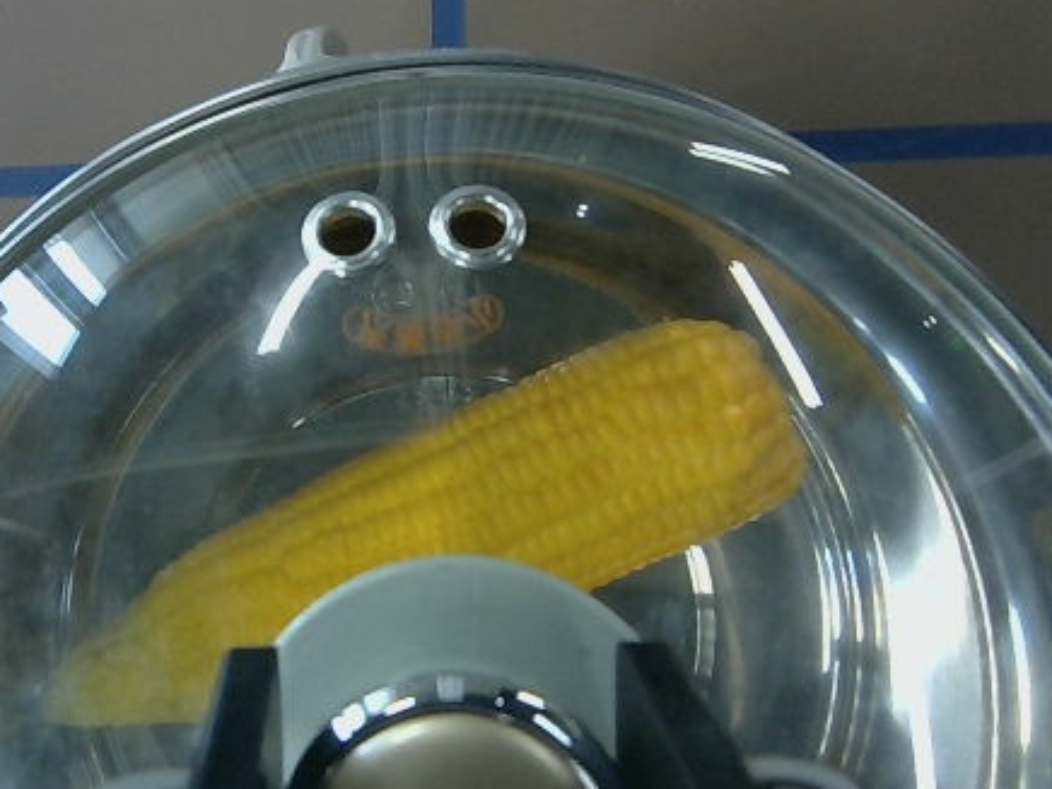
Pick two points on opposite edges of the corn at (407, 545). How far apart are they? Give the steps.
Physical span: about 17.2 cm
Edge pixels: (49, 698), (777, 389)
Apparent span = sqrt((777 - 49)^2 + (698 - 389)^2) = 791 px
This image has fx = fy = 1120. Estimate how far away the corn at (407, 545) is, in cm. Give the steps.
Distance = focal length * physical span / apparent span = 1120 * 17.2 / 791 = 24.4 cm
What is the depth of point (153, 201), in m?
0.23
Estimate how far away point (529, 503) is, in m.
0.24
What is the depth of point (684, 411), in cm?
23.4
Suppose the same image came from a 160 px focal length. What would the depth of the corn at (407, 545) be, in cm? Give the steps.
Distance = focal length * physical span / apparent span = 160 * 17.2 / 791 = 3.5 cm
